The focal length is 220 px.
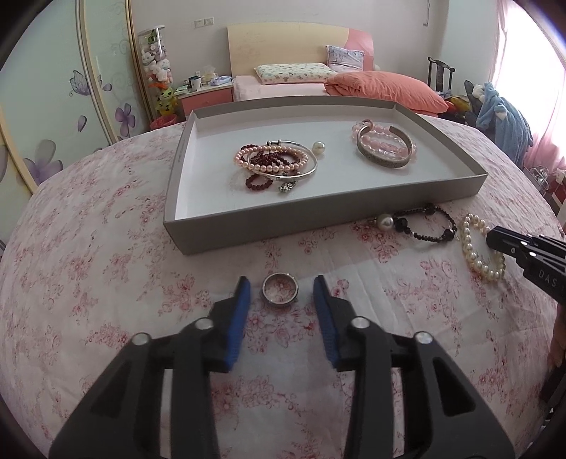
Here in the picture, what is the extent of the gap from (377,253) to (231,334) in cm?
11.4

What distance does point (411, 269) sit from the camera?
0.13m

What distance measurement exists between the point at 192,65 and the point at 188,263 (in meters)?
2.19

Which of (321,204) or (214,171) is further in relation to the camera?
(214,171)

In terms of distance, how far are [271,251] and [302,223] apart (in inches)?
1.09

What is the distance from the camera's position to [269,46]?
4.783 feet

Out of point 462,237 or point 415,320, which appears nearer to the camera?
point 415,320

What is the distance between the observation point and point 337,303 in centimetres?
8.9

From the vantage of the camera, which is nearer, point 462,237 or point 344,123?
point 462,237

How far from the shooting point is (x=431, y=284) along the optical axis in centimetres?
12.5

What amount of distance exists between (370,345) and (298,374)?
0.05m

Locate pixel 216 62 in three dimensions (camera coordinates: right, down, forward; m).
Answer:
(-0.614, -1.569, 1.507)

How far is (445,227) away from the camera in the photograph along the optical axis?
0.16 meters

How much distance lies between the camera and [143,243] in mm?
149

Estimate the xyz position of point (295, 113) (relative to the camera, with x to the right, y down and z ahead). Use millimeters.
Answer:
(19, -166, 275)

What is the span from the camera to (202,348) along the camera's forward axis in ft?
0.19

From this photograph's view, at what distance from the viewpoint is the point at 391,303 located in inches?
4.69

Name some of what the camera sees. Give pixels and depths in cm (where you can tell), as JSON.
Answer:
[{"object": "floral bedspread", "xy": [88, 268]}, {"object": "thin bangle", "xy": [275, 162]}, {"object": "grey tray", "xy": [318, 219], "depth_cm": 14.5}, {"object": "ring", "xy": [278, 288]}]
